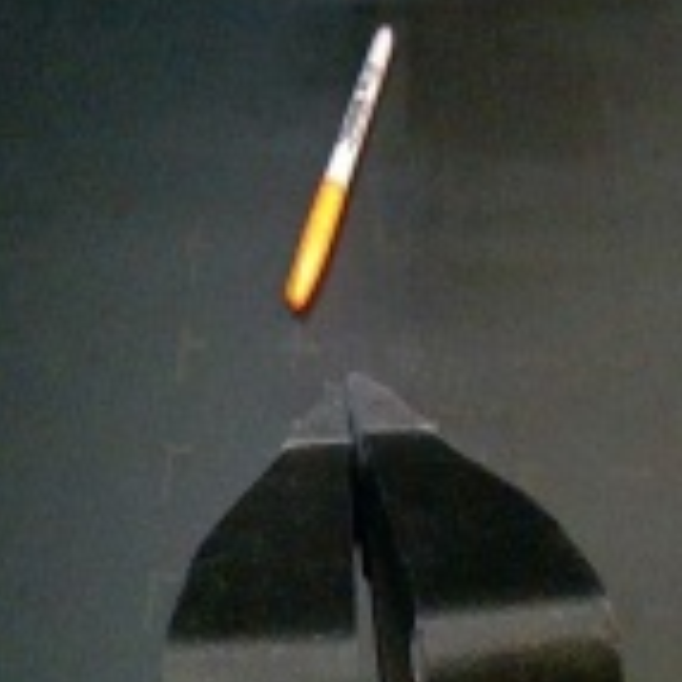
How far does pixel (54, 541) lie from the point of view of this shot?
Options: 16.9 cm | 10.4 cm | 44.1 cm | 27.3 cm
27.3 cm
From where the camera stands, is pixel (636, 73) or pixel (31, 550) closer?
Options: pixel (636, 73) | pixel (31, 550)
pixel (31, 550)
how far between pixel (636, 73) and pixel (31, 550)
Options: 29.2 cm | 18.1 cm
29.2 cm
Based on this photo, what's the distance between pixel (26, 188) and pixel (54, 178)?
1.3 cm
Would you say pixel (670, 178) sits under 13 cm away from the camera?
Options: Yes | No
No
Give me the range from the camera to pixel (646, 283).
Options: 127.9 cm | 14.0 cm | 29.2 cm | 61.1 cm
29.2 cm
